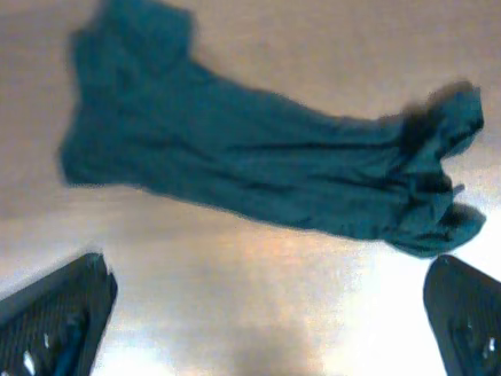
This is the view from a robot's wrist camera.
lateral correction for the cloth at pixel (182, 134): left
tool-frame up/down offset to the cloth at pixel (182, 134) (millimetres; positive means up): -86
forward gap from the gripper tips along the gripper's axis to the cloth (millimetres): 375
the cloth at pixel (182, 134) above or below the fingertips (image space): above
